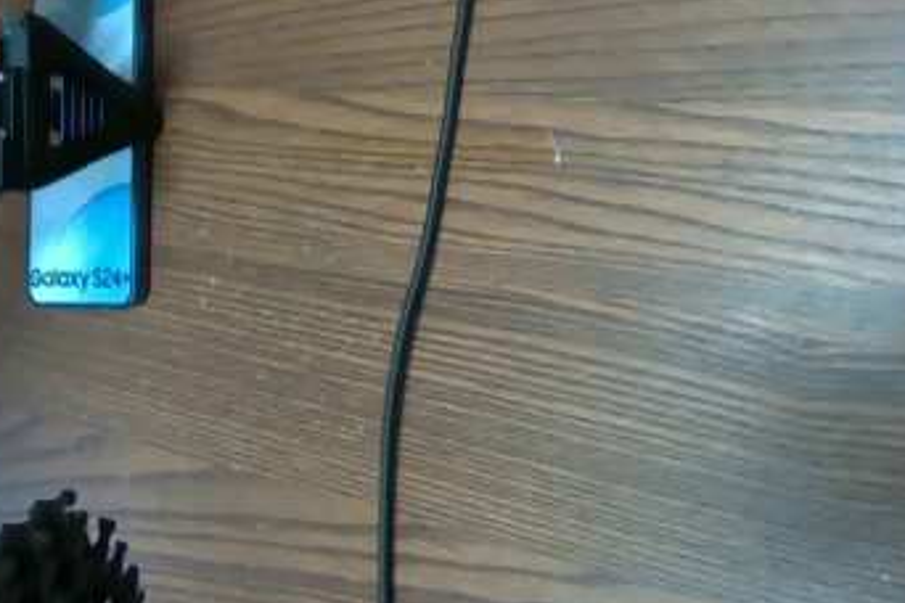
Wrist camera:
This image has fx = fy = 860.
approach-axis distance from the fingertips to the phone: 29.3cm
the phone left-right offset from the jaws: left by 21.1cm
